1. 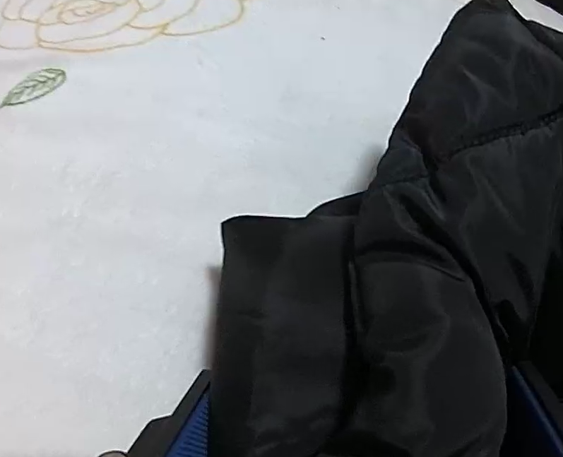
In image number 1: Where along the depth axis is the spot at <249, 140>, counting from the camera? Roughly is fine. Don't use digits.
Eighteen centimetres
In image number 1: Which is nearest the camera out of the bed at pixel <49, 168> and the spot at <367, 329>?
The spot at <367, 329>
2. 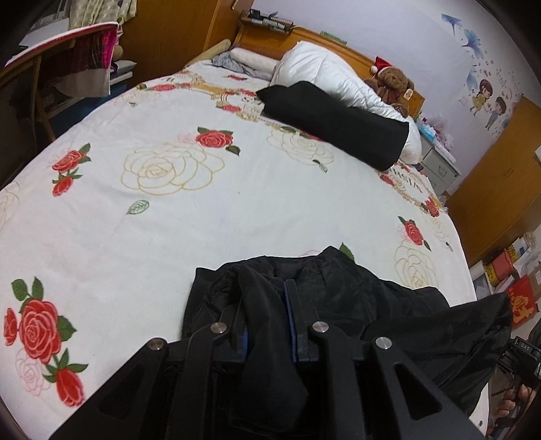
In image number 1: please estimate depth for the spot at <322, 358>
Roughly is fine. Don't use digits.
Ten centimetres
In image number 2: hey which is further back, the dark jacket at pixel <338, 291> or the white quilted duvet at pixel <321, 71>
The white quilted duvet
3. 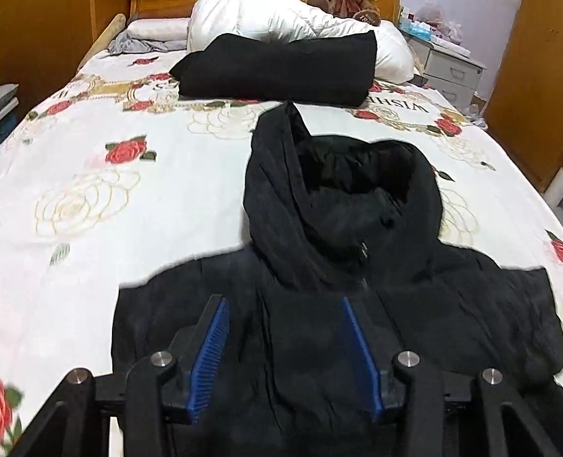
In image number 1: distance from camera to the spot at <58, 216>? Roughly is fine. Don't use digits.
Fifteen centimetres
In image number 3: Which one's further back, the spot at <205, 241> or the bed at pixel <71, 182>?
The bed at pixel <71, 182>
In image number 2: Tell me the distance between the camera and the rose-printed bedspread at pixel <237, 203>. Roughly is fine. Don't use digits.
Thirty-three centimetres
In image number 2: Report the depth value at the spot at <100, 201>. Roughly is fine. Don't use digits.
Twenty-five centimetres
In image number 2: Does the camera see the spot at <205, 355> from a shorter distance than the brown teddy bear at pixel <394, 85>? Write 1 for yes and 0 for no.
1
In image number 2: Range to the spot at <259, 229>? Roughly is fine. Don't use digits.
Thirty-two centimetres
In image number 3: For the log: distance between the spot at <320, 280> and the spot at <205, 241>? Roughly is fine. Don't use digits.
Sixteen centimetres
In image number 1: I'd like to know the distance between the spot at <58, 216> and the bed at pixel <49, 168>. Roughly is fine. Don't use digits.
Three centimetres
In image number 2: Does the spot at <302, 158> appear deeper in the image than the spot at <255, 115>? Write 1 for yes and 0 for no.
0
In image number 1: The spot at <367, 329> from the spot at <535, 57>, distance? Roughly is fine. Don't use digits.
Ten centimetres
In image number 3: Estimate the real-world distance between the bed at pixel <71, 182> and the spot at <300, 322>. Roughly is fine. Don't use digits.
Forty-six centimetres
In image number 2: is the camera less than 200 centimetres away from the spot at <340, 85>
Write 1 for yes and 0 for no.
1
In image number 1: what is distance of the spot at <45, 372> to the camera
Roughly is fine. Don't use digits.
Eleven centimetres
